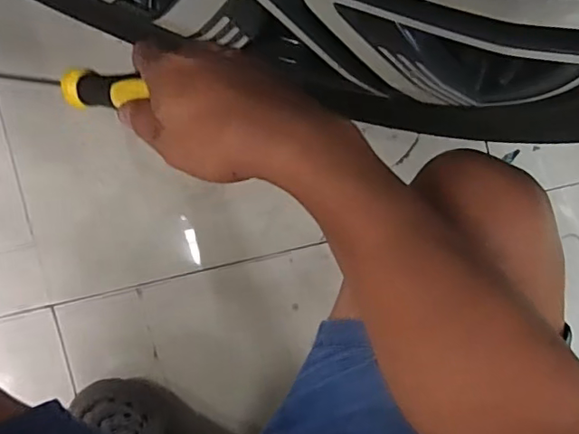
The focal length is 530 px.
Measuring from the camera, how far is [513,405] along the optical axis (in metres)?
0.261

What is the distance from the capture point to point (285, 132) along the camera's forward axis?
0.275m

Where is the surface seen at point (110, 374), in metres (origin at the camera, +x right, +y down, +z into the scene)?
(-0.221, 0.205, 0.759)

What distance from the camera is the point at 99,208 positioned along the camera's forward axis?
78.0cm

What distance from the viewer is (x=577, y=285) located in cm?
68.9

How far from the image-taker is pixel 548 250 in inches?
13.99

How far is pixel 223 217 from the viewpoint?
2.469 ft

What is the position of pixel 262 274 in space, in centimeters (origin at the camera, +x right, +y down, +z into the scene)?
(-2.9, 7.8, 74.3)

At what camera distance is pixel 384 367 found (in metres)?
0.304

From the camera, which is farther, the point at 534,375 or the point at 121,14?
the point at 121,14

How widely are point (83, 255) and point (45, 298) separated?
0.246 ft

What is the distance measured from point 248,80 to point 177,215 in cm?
49.4

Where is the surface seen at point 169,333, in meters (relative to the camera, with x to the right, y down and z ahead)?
(-0.150, 0.155, 0.762)

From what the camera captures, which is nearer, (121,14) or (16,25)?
(121,14)

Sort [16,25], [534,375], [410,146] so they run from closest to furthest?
[534,375]
[410,146]
[16,25]

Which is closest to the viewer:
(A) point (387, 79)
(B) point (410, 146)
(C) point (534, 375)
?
(C) point (534, 375)

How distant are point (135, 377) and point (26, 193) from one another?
27.8 cm

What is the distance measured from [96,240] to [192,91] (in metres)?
0.539

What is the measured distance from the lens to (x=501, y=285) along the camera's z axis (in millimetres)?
285

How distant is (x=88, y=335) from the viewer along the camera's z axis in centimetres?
76.6

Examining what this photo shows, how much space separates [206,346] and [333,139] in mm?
540

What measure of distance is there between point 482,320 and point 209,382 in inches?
21.77

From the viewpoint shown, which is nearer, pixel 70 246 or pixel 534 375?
pixel 534 375
